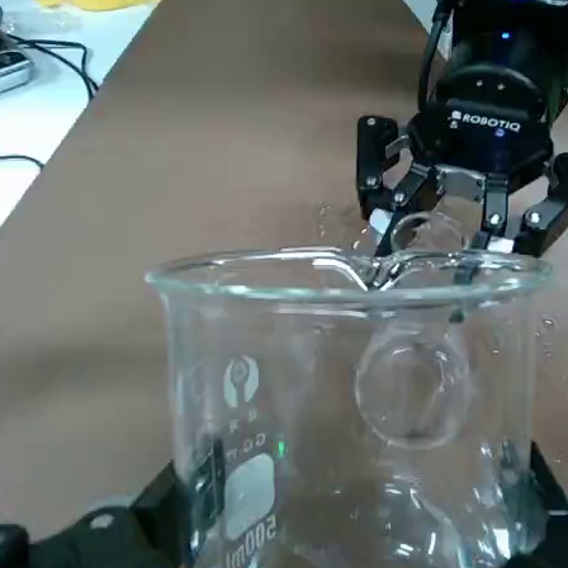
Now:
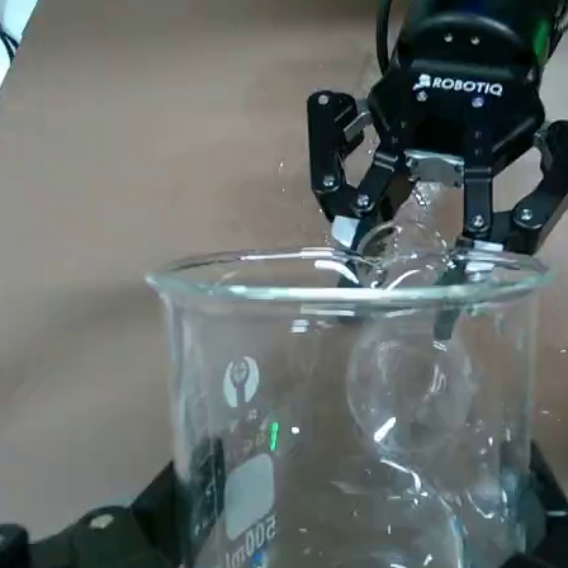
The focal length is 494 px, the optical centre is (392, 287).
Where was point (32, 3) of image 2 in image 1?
[116, 56]
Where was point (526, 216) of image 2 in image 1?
moved
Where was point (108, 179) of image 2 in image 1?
[161, 207]
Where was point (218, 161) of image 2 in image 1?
[264, 202]
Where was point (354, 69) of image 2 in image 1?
hidden
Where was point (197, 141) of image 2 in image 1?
[246, 183]
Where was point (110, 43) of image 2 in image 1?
[178, 94]
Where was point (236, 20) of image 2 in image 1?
[292, 86]
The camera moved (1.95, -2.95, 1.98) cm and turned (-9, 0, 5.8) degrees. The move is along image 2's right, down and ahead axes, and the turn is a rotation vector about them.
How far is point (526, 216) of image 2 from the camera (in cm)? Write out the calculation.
Match in image 1: it moved, so can't triangulate
Estimated depth ≈ 19.4 cm
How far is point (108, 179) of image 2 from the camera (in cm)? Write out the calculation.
Match in image 1: (161, 207)
Lens distortion: small
Without the rotation = (161, 207) rotated by (9, 0, -5.8) degrees = (142, 150)
Disparity in x = 142 − 108 = 34 px
Pixels from centre = 142 − 392 = -250 px
Depth = (focal length × move right − pixels from centre × move ahead) ÷ disparity = (494 × 1.95 − (-250) × 1.98) ÷ 34 = (963.3 − (-495)) ÷ 34 = 1458.3 ÷ 34 = 42.9 cm
